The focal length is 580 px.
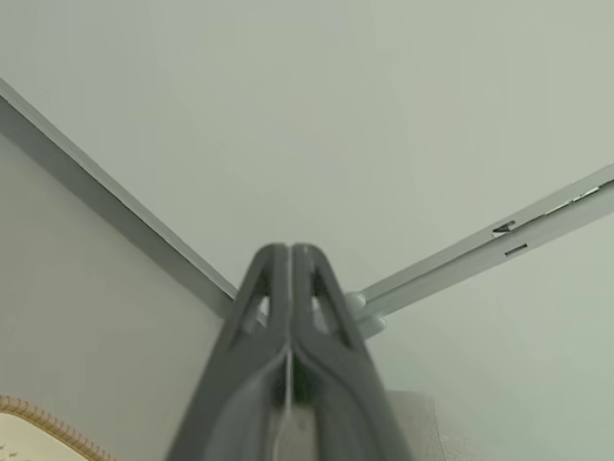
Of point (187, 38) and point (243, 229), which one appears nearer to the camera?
point (187, 38)

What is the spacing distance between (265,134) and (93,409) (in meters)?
0.400

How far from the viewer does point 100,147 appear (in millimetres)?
748

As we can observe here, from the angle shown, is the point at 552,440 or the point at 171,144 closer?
the point at 171,144

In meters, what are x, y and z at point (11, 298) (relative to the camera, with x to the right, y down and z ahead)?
(-0.339, 0.078, 0.641)

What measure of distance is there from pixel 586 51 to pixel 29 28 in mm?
656

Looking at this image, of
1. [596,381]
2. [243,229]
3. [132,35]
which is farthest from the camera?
[596,381]

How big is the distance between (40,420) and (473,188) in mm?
621

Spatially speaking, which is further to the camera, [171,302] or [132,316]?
[171,302]

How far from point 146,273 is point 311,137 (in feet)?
1.103

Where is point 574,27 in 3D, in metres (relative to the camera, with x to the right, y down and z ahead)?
(0.311, -0.236, 0.683)

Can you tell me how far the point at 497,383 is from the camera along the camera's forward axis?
109.6cm

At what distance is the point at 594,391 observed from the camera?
111.8cm

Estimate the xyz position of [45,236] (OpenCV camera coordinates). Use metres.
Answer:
(-0.340, 0.008, 0.730)

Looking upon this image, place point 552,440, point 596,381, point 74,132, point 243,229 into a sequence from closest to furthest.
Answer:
point 74,132 → point 243,229 → point 596,381 → point 552,440

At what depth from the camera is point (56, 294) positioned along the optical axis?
0.701m

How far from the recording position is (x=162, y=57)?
26.58 inches

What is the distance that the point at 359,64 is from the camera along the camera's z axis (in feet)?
2.280

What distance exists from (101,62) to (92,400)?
1.326 ft

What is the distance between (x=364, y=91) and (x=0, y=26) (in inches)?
17.20

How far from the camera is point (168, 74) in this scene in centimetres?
69.1

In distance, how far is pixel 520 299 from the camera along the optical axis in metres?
0.957

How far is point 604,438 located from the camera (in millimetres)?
1224
